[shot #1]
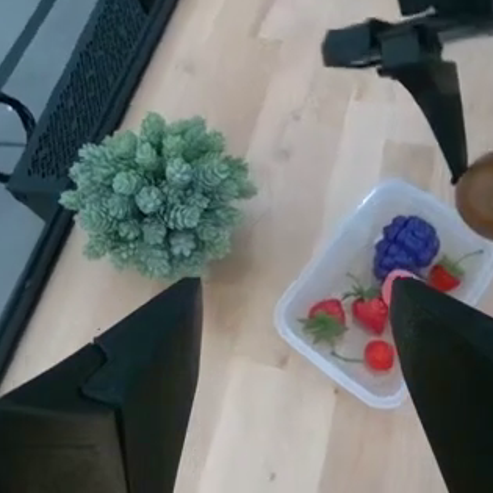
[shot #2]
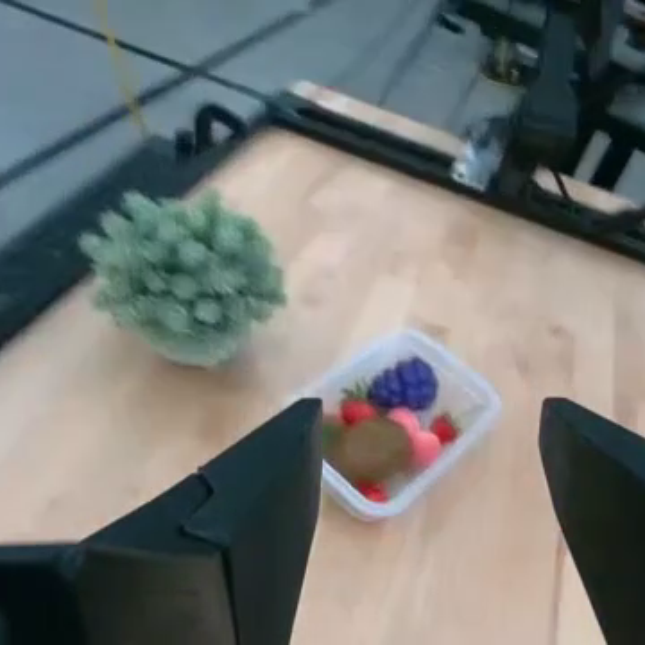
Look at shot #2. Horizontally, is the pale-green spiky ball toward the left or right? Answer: Left.
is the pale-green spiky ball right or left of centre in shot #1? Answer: Left.
